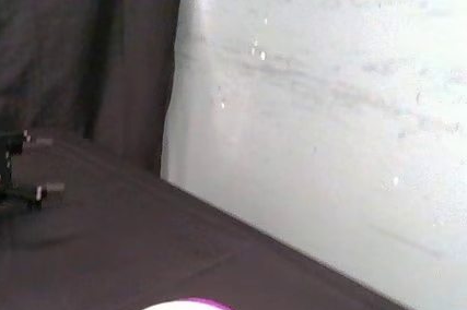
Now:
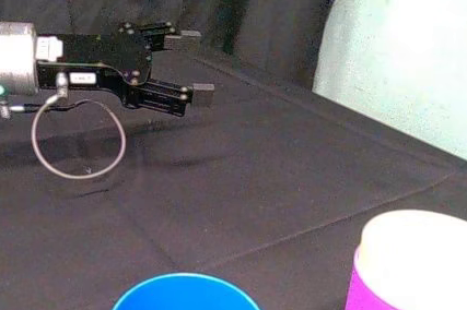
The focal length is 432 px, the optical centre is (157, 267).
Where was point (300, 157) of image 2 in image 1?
[141, 234]
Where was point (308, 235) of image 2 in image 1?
[144, 298]
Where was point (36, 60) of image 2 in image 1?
out of view
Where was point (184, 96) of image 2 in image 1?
[39, 196]
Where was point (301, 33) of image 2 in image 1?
[147, 124]
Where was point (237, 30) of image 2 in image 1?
[95, 119]
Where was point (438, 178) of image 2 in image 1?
[240, 246]
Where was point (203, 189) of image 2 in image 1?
[62, 265]
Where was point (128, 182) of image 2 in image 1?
out of view
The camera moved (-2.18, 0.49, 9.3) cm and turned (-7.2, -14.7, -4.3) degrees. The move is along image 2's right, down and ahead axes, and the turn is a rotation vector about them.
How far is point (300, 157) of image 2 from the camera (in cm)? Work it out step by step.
In image 1: (141, 234)
Lens distortion: small
Corrected for the turn = (141, 234) rotated by (7.2, 14.7, 4.3) degrees = (259, 180)
Shift in x = 259 - 300 = -41 px
Pixels from centre = 259 - 157 = 102 px
Depth = (focal length × move right - pixels from centre × move ahead) / shift = (432 × (-2.18) - 102 × 9.3) / (-41) = (-941.76 - 948.6) / (-41) = -1890.36 / (-41) = 46.1 cm
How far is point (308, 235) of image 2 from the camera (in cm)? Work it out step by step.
In image 1: (144, 298)
Lens distortion: small
Corrected for the turn = (144, 298) rotated by (7.2, 14.7, 4.3) degrees = (256, 247)
Shift in x = 256 - 308 = -52 px
Pixels from centre = 256 - 157 = 99 px
Depth = (focal length × move right - pixels from centre × move ahead) / shift = (432 × (-2.18) - 99 × 9.3) / (-52) = (-941.76 - 920.7) / (-52) = -1862.46 / (-52) = 35.8 cm
